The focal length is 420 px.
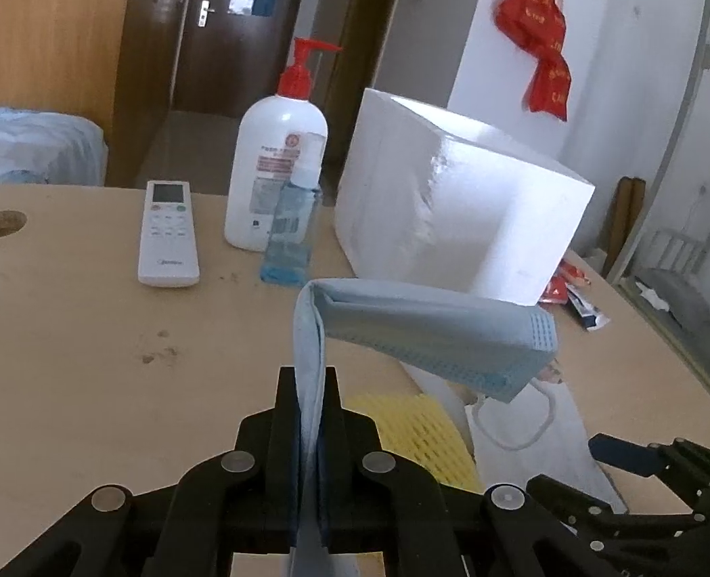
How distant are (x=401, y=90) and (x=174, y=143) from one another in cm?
173.5

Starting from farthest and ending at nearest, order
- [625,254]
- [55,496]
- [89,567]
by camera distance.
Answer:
[625,254] > [55,496] > [89,567]

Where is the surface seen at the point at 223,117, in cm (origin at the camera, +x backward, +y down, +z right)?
(-360.9, -164.1, -123.7)

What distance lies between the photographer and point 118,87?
125.3cm

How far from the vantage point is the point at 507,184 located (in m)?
0.289

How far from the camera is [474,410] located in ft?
0.884

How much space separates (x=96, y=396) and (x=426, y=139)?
0.274 m

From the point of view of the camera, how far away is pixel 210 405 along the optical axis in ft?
0.759

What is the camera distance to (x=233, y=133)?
3.218m

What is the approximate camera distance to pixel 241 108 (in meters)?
3.635

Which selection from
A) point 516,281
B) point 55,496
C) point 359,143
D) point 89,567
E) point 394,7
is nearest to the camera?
point 89,567

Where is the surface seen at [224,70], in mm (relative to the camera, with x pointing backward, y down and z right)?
(-3361, -2030, -1173)

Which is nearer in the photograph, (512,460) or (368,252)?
(512,460)

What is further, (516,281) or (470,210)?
(516,281)

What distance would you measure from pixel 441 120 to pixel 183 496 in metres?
0.431

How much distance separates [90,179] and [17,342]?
1269 millimetres

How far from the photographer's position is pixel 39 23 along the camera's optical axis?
931 millimetres

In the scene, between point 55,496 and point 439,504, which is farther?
point 55,496

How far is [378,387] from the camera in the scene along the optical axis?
28.8 cm

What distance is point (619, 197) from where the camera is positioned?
6.900 ft

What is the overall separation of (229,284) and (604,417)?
1.180ft

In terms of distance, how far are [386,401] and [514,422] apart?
0.100 metres

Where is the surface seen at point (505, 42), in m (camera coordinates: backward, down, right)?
(-1.414, -0.987, 0.651)
